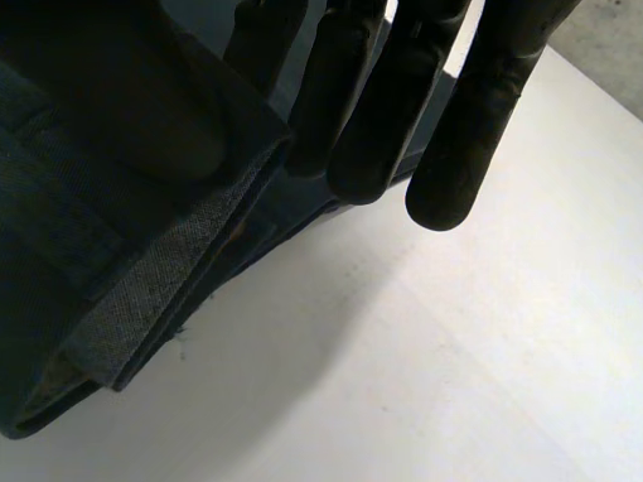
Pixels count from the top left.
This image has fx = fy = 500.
From the viewpoint of this photo, pixel (x=560, y=78) is 55 cm away.
By my estimate, pixel (x=599, y=97) is 58 cm from the camera.
Measured in 3D, the distance from pixel (x=560, y=78) to pixel (x=599, y=120) is 7 cm.
The distance between the camera and pixel (x=370, y=314) comes out to 20 cm.
From the lens, pixel (x=599, y=120) is about 52 cm away.
Taking depth into account, pixel (x=395, y=333) and pixel (x=599, y=97) are 52 cm apart.
